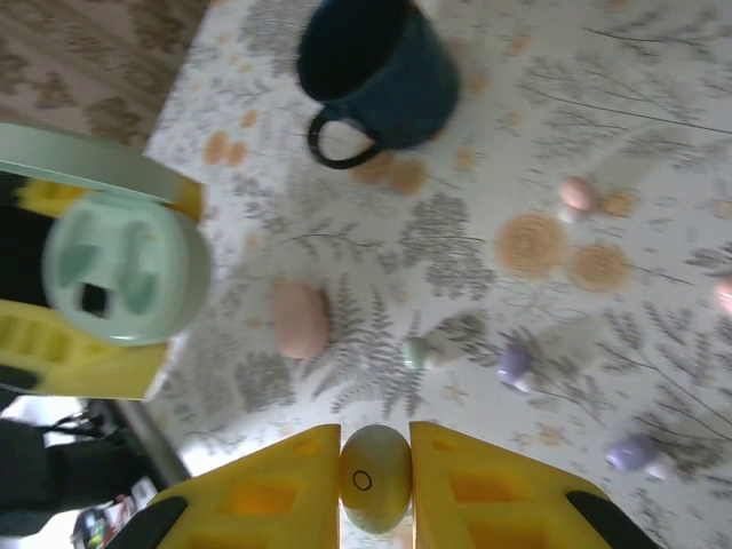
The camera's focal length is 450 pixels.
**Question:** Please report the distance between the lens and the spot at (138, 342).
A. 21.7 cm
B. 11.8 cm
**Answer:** B

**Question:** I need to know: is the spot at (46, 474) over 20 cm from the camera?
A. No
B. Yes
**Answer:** B

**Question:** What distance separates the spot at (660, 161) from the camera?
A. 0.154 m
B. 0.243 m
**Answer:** B

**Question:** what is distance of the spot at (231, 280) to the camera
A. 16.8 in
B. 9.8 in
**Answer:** A

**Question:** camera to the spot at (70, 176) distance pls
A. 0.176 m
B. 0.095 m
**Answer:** B

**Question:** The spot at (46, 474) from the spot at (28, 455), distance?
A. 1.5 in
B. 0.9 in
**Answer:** B

